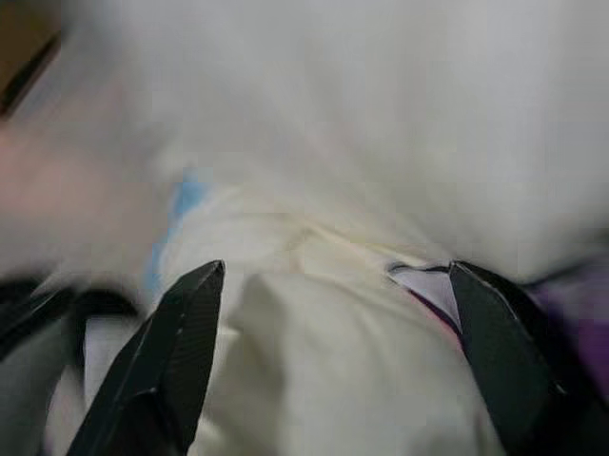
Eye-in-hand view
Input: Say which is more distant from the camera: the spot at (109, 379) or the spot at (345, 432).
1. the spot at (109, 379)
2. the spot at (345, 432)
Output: 2.
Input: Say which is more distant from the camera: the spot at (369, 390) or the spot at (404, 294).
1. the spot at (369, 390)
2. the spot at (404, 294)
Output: 2.
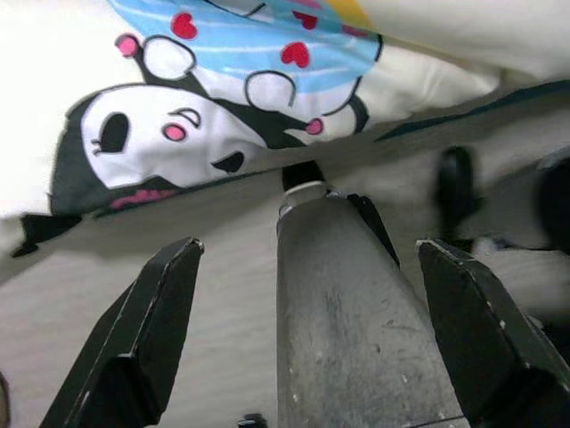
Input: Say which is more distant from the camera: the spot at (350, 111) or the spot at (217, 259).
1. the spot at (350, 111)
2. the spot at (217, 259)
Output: 2.
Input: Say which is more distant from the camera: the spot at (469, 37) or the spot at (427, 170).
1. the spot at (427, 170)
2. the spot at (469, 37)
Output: 1.
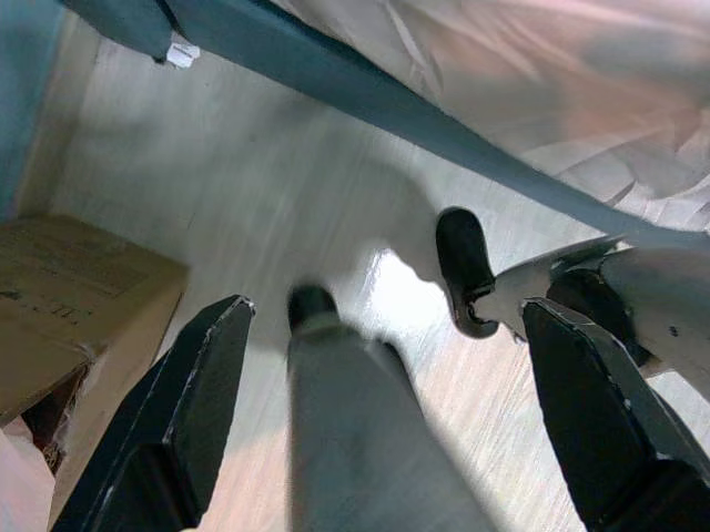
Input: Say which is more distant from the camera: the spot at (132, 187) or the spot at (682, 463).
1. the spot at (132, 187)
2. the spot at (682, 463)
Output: 1.
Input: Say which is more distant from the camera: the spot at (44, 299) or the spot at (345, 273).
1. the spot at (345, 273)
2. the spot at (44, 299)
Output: 1.
